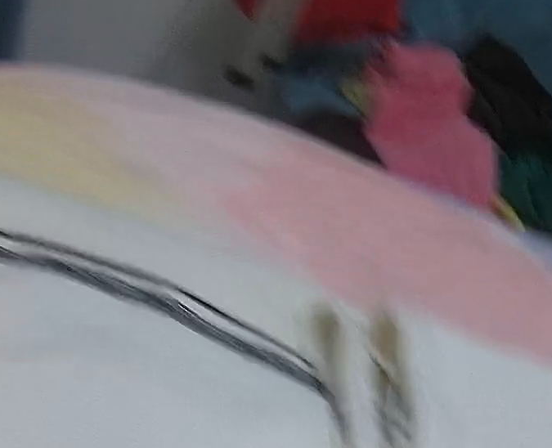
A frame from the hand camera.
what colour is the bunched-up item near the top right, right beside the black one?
bright pink
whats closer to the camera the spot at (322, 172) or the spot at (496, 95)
The closer one is the spot at (322, 172).
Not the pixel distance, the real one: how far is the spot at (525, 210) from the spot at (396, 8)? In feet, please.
It's about 1.7 ft.
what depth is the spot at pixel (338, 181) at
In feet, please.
Close to 1.8 ft.
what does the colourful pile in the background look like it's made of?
fabric, by the look of it
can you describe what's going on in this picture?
it's a blurry close-up of a pale, curved surface with soft patches of colour and some dark lines running across it. two brownish, blurry upright shapes stick up near the bottom. behind it there's a jumble of colourful, soft-looking things against a grey background.
